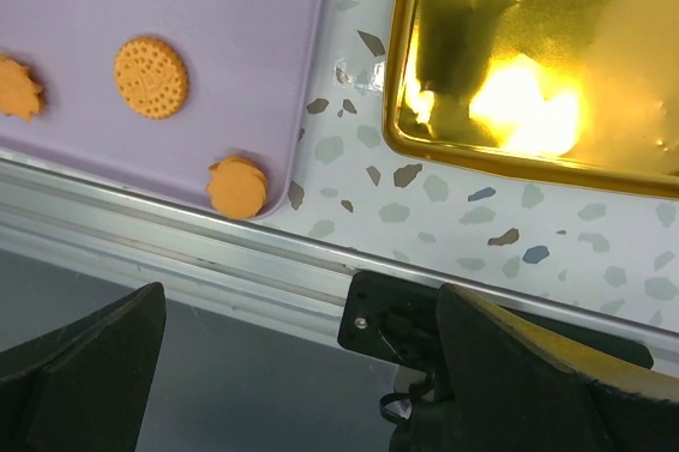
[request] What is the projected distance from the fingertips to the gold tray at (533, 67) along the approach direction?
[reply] 13.8 cm
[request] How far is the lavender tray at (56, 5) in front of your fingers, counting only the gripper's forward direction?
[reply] 21.2 cm
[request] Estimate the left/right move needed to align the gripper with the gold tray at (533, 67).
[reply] Right 11.8 cm
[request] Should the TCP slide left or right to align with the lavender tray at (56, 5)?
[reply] Left
